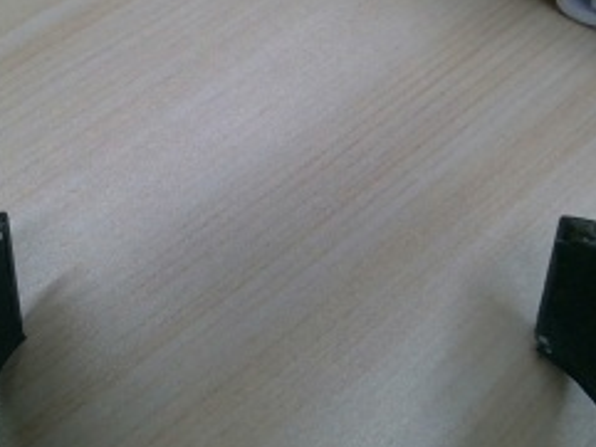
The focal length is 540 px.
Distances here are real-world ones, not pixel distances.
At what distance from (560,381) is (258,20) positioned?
97mm

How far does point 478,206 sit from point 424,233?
0.013 meters

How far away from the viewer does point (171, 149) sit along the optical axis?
11.1 centimetres

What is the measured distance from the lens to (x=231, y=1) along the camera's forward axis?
129 millimetres

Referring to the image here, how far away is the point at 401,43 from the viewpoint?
12.8 centimetres

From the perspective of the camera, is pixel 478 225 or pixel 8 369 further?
pixel 478 225

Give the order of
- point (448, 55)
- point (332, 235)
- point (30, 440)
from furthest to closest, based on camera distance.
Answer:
point (448, 55), point (332, 235), point (30, 440)

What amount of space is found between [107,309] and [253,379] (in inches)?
1.16

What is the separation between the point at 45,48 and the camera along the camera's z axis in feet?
0.389

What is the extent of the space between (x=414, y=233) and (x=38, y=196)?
7.6 centimetres

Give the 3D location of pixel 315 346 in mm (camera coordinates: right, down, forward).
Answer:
(3, 22, 98)

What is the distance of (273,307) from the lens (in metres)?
0.100

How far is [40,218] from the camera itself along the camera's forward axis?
0.101m

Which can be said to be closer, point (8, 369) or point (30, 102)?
point (8, 369)

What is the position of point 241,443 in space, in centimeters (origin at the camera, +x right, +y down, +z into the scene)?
(-1.0, 3.7, 9.0)

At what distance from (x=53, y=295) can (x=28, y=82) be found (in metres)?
0.051

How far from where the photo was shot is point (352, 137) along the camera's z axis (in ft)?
0.380

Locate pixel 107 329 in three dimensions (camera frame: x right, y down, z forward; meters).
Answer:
(-0.035, 0.019, 0.094)

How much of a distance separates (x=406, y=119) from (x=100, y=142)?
66mm

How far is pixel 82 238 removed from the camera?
10.1 centimetres

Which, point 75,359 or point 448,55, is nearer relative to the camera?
point 75,359

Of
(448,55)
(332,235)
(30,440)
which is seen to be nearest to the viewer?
(30,440)

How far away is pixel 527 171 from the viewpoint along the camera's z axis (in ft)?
0.383
